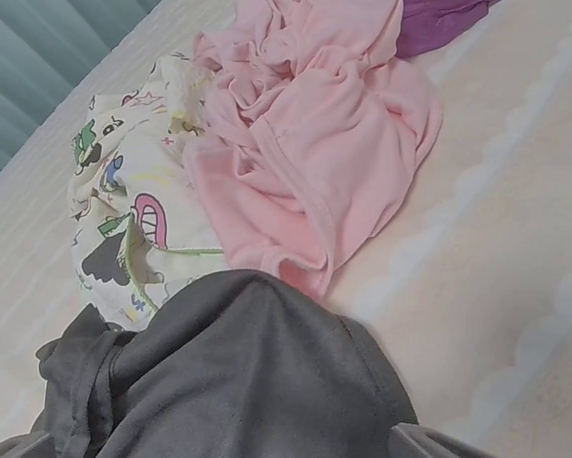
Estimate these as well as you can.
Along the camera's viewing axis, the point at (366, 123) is 8 inches out.
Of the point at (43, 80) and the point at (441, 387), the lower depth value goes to the point at (441, 387).
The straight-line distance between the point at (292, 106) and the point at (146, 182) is 4 inches.
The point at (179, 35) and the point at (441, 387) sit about 28 inches from each other.
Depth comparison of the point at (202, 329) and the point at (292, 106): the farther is the point at (292, 106).
